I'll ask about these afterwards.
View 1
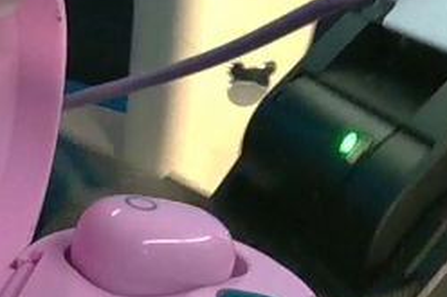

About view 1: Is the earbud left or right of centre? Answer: Left.
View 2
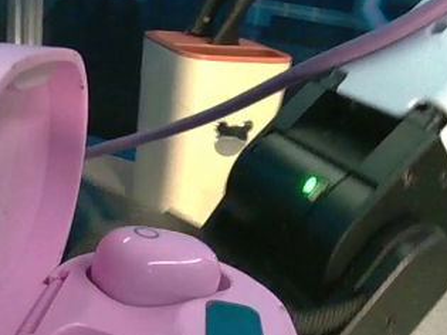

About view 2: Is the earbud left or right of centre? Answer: Left.
